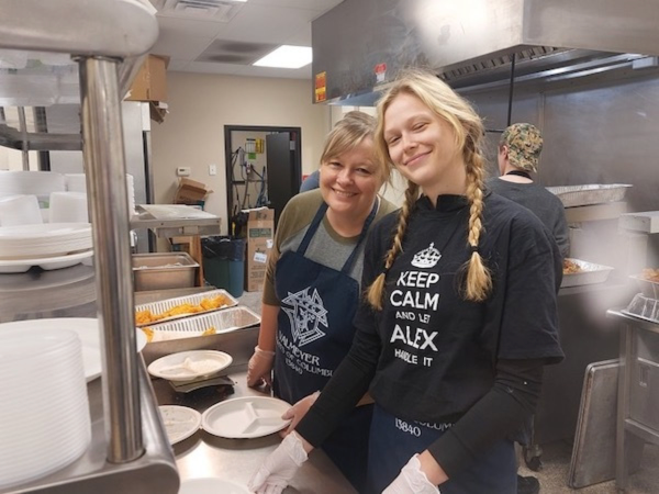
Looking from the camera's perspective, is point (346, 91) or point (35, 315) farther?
point (346, 91)

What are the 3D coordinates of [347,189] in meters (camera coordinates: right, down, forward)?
(0.05, -0.17, 1.54)

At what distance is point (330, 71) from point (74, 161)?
1.89 m

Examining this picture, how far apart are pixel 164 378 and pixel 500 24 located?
1.81m

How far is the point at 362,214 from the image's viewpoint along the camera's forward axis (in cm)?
162

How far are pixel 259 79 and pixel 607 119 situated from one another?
4.87 m

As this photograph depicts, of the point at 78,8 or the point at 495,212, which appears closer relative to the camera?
the point at 78,8

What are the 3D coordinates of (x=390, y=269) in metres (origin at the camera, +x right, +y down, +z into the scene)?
(0.15, 0.05, 1.29)

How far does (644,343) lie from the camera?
2383 mm

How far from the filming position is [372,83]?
3131 millimetres

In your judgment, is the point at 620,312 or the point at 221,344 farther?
the point at 620,312

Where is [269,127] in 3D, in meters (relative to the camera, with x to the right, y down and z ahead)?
(-0.78, -1.55, 6.97)

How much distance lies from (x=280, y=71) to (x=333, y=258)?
5.38 metres

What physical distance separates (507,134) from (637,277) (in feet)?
2.99

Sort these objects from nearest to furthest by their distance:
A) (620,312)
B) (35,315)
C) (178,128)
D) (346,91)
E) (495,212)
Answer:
(35,315) → (495,212) → (620,312) → (346,91) → (178,128)

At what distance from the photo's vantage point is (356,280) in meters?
1.54

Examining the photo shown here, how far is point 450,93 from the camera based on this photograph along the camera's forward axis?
121 cm

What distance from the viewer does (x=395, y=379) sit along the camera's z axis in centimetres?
121

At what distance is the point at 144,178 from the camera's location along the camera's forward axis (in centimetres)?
417

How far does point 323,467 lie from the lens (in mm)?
1254

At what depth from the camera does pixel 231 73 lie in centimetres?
655

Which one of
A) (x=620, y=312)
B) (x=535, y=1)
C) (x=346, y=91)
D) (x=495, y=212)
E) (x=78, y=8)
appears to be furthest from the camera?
(x=346, y=91)

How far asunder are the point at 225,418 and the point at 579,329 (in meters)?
2.10
